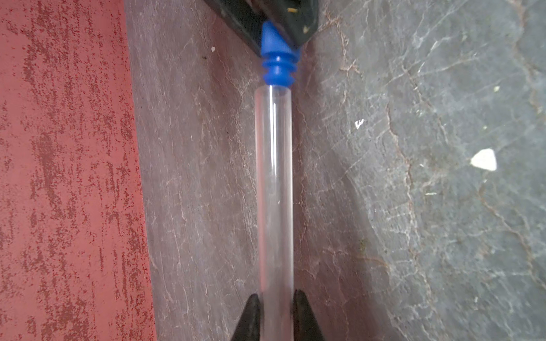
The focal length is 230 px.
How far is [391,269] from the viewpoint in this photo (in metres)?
0.12

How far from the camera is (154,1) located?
1.157 feet

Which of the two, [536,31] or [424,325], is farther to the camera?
[424,325]

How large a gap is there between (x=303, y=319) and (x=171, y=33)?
0.36 metres

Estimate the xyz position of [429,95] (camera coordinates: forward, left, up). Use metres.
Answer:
(0.110, -0.077, 0.034)

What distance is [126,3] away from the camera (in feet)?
1.48

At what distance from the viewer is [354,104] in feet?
0.45

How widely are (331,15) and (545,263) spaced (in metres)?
0.16

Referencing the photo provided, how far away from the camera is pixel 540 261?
85mm

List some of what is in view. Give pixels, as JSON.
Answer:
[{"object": "clear test tube", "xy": [274, 191]}]

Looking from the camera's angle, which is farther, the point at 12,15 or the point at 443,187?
the point at 12,15

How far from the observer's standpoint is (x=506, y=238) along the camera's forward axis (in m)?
0.09

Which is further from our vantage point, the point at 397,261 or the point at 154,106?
the point at 154,106

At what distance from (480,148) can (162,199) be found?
375 mm

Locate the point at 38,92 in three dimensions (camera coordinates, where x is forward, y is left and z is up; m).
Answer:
(0.372, 0.372, 0.116)

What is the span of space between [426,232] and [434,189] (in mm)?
21

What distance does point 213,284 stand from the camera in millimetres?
259

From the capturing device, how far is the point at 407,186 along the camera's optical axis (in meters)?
0.12
